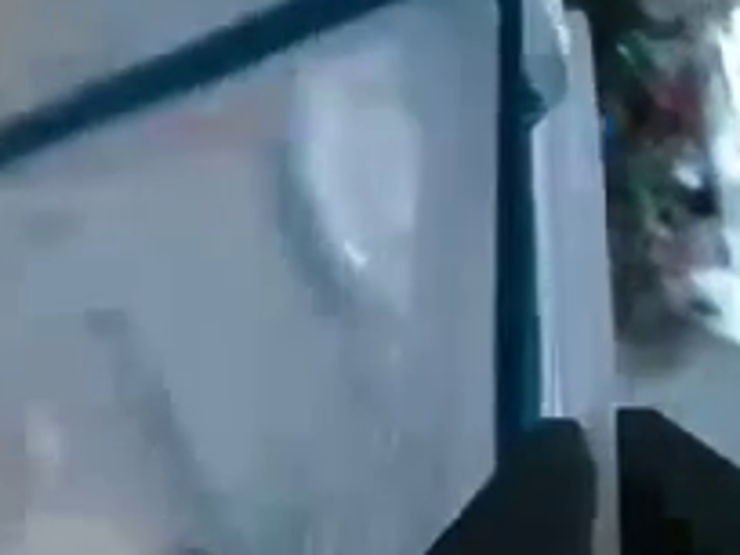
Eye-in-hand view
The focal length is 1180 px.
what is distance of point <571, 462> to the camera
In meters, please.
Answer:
0.091 meters.
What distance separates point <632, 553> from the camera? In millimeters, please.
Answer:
Close to 85 millimeters.
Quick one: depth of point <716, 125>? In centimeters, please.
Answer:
364.1 centimeters from the camera.
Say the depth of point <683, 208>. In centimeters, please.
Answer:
Somewhere near 368.8 centimeters.
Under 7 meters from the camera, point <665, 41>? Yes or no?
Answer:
Yes.
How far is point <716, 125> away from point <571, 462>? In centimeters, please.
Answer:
Approximately 374.7 centimeters.
